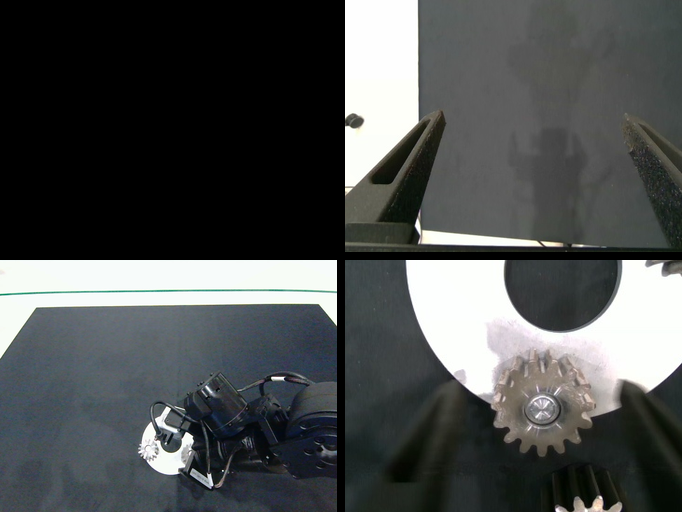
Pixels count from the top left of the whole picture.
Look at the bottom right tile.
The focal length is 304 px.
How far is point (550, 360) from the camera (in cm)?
12.7
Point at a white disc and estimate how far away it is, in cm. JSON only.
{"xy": [451, 319], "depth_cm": 14.1}
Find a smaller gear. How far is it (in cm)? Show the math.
Location: (542, 409)
Endpoints: (505, 427), (583, 377)
Apparent size = sqrt((583 - 505)^2 + (427 - 377)^2) = 93 px
Physical size: about 3.5 cm
Depth = focal length * physical size / apparent size = 304 * 3.5 / 93 = 11.4 cm
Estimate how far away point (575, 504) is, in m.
0.14
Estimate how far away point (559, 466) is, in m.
0.17
